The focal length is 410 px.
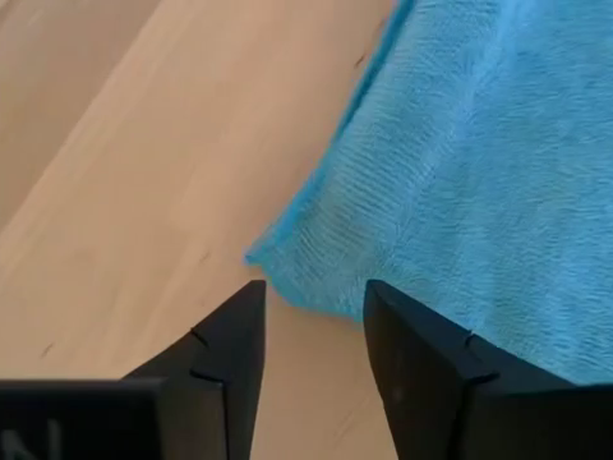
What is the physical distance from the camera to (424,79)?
0.14 metres

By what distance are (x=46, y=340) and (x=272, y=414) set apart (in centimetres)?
8.6

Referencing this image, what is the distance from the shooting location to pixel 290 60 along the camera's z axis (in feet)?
0.50

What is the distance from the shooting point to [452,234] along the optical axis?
147 millimetres

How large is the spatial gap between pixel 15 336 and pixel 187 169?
87 millimetres

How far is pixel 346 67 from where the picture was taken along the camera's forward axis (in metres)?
0.15

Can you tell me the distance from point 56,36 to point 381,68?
0.12 metres

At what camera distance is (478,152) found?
0.15 m

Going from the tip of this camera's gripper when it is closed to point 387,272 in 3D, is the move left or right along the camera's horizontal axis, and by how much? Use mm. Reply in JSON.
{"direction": "right", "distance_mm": 26}

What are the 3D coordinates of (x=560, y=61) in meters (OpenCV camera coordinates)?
(0.090, -0.060, 0.154)

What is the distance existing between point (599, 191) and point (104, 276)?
17.8 cm

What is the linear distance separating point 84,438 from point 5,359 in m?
0.14

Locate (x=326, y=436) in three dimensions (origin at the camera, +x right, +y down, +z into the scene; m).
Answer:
(0.007, 0.072, 0.145)

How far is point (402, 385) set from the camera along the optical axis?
8.2cm

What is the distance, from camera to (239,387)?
68 millimetres

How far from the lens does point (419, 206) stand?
0.15m

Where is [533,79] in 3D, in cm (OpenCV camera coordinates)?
(8.0, -5.4, 15.3)

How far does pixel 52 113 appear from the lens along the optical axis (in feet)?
0.48

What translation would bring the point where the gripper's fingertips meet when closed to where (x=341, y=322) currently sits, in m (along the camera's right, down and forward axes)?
(0.010, 0.013, 0.037)

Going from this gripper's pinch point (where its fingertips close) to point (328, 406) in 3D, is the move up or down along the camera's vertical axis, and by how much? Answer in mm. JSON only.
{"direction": "down", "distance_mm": 42}

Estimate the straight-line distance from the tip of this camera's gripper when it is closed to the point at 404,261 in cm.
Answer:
4.7
